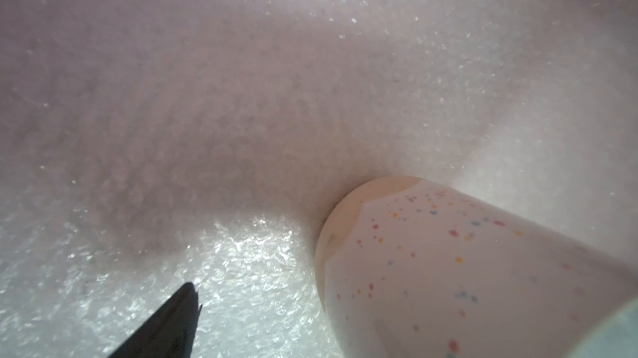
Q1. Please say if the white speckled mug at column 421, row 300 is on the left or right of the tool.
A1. right

